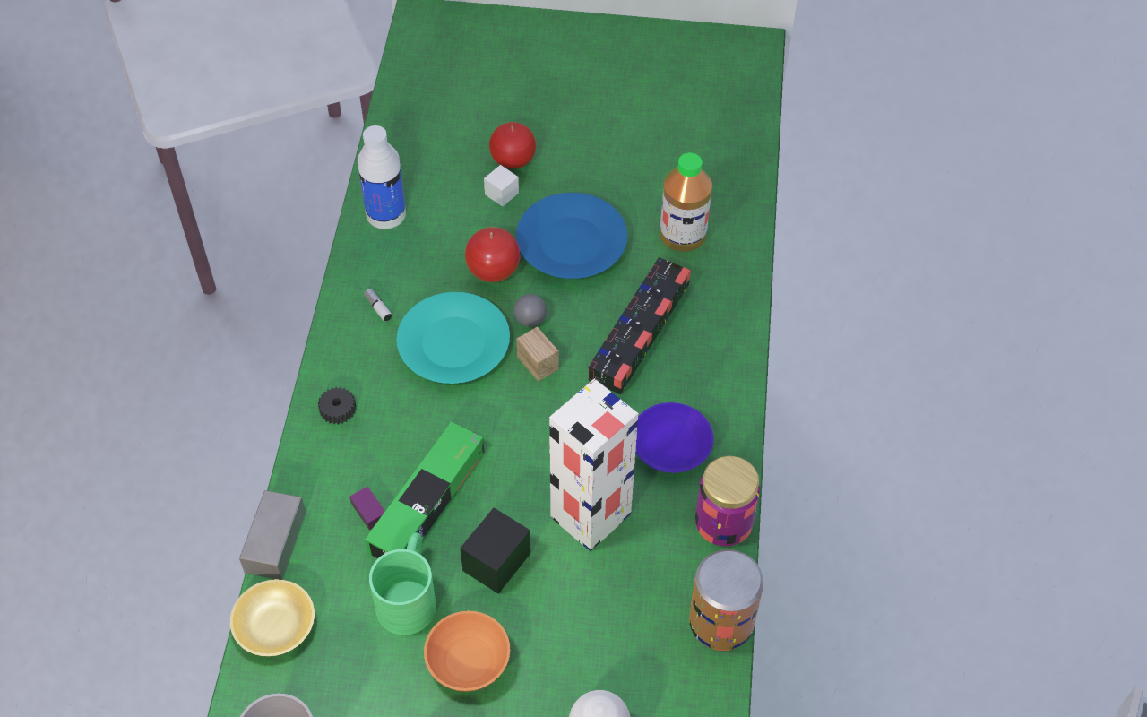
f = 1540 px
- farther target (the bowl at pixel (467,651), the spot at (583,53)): the spot at (583,53)
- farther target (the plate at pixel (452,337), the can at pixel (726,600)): the plate
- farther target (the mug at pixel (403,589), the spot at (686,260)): the spot at (686,260)
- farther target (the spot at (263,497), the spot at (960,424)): the spot at (960,424)
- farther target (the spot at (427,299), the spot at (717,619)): the spot at (427,299)
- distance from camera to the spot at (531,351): 192 centimeters
